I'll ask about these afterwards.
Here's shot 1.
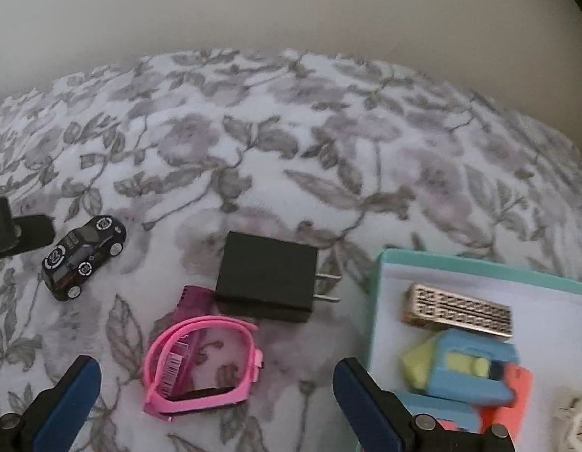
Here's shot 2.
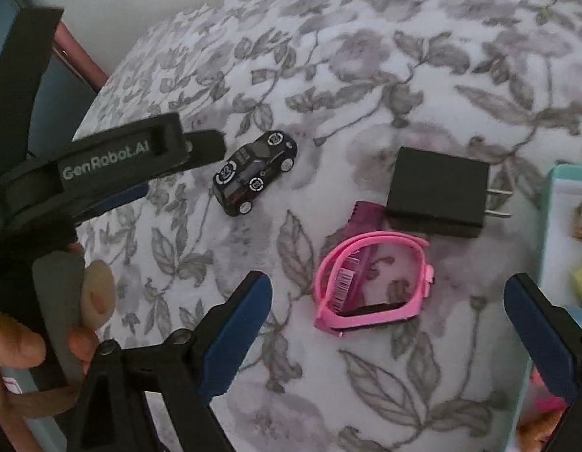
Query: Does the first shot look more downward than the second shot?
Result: no
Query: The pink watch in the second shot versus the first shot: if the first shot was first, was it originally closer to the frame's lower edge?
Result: yes
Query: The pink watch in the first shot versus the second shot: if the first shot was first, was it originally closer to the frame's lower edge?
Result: yes
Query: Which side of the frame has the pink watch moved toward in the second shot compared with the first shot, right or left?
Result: right
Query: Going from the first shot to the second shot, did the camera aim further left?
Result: yes
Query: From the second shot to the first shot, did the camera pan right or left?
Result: right
